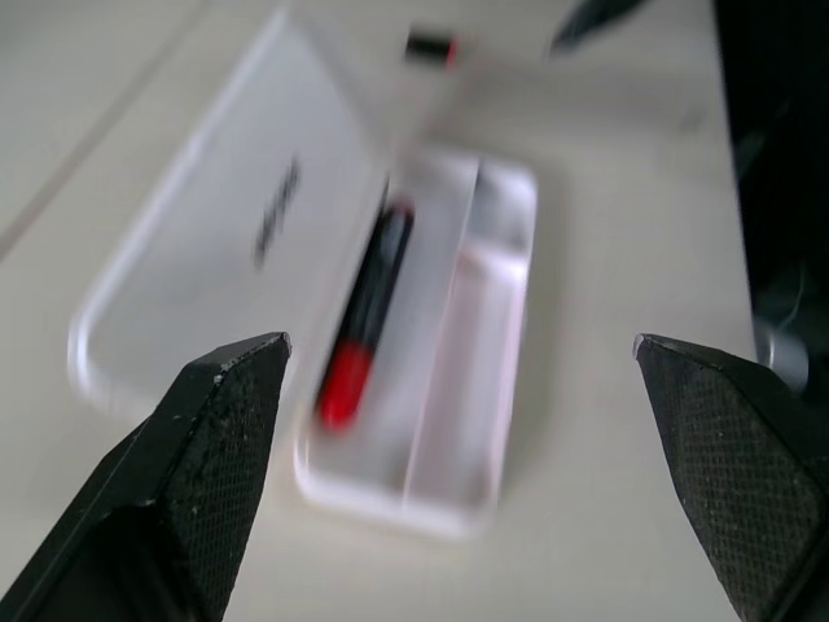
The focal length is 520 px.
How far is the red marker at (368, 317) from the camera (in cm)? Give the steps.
Real size ≈ 1.8 cm
Edge pixels: (346, 311), (384, 322)
Size in pixels = √((384 − 346)² + (322 − 311)²) = 40 px
Depth = focal length × real size ÷ size in pixels = 520 × 1.8 ÷ 40 = 23.4 cm
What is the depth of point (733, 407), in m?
0.071
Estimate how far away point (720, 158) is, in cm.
36.4
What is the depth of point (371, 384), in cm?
23.7
